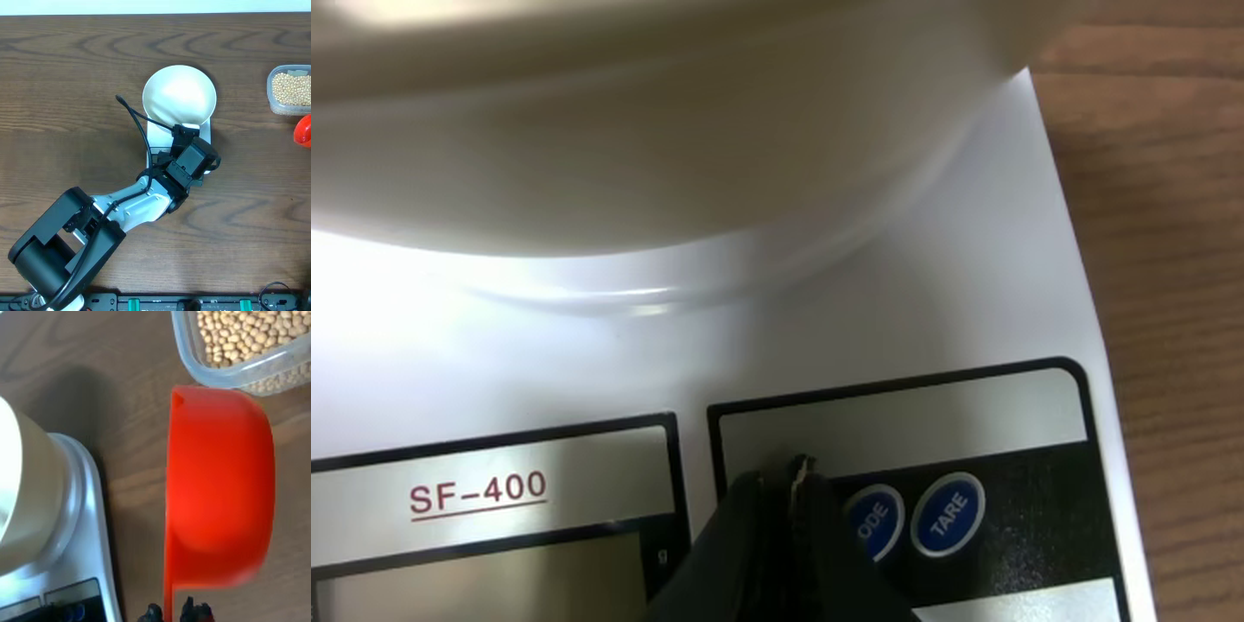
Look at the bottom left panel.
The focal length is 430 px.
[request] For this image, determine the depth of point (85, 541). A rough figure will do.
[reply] 37 cm.
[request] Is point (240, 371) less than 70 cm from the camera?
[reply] Yep.
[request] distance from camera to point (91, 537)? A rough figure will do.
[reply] 37 cm.
